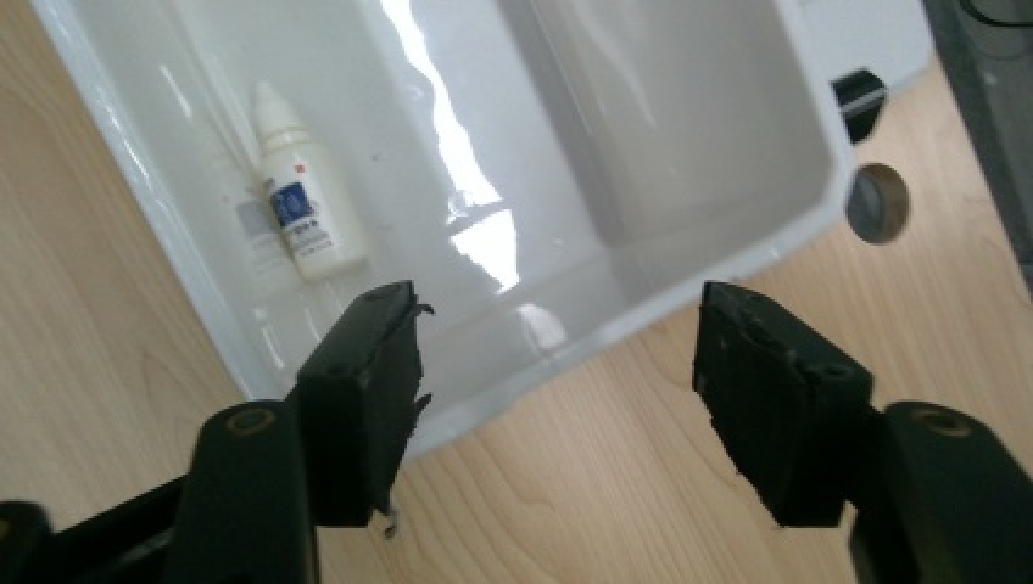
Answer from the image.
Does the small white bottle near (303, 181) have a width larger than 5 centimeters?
no
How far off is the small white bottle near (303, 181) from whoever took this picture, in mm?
239 millimeters
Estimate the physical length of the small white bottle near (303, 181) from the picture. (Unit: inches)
3.5 inches
